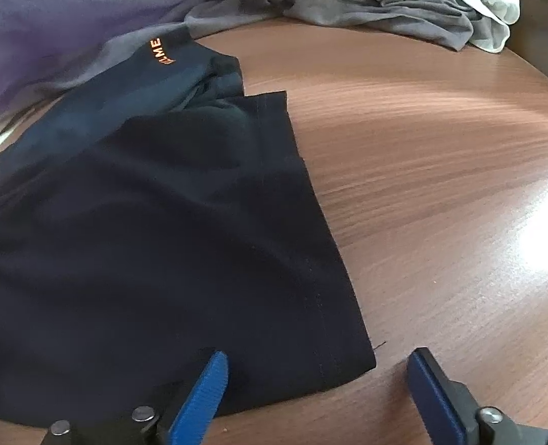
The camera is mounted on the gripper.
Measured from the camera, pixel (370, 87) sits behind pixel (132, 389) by 12.2 centimeters.
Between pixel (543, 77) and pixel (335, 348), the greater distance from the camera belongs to pixel (543, 77).
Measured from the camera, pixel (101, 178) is 17.8 centimeters away.
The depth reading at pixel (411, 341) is 11.5 centimeters.
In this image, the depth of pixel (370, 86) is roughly 23.2 centimeters.
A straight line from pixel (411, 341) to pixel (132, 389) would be 12.0 centimeters long.
